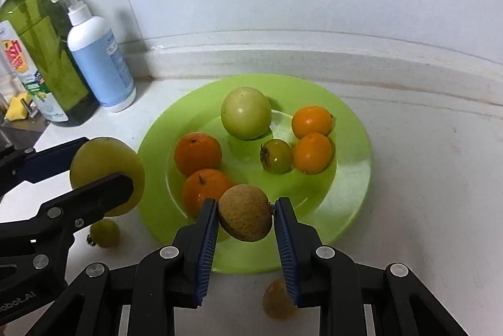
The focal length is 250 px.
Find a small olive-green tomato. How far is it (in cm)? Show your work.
Position in the image: (276, 156)
Opposite edges: (276, 138), (276, 174)
Apparent size = 174 - 138 = 36 px
True size ≈ 3.0 cm
Distance = focal length · true size / apparent size = 250 · 3.0 / 36 = 20.8 cm
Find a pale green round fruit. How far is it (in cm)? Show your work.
Position in the image: (245, 112)
Opposite edges: (246, 86), (246, 140)
Apparent size = 140 - 86 = 54 px
True size ≈ 5.1 cm
Distance = focal length · true size / apparent size = 250 · 5.1 / 54 = 23.6 cm
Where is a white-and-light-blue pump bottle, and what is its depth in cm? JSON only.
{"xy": [102, 64], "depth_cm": 26.7}
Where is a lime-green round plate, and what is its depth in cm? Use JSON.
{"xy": [349, 183], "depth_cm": 19.1}
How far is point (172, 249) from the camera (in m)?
0.079
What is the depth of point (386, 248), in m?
0.164
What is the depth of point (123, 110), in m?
0.328
